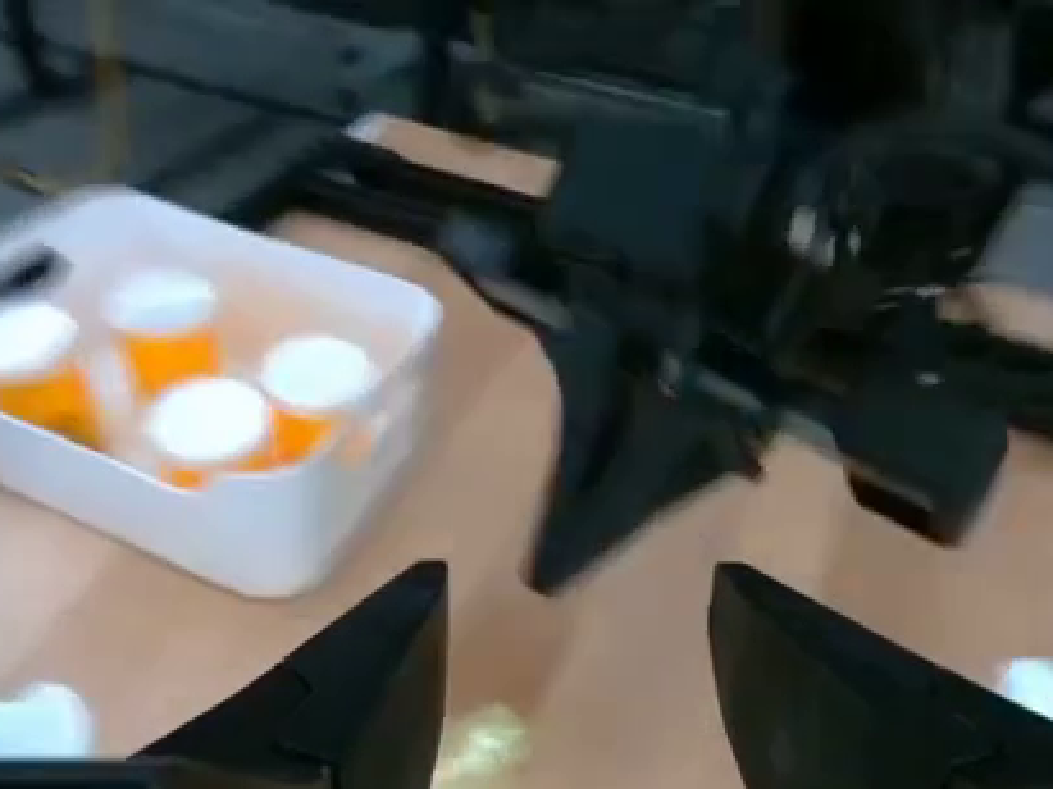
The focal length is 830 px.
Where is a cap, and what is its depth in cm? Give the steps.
Pixel: (316, 370)
Opposite edges: (262, 374), (375, 374)
Apparent size = 375 - 262 = 113 px
Actual size ~ 4.5 cm
Distance = focal length * actual size / apparent size = 830 * 4.5 / 113 = 33.1 cm
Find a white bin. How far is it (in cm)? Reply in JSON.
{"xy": [257, 534], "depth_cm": 30.6}
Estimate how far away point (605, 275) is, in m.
0.21
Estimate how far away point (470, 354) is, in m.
0.47
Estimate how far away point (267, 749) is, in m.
0.06
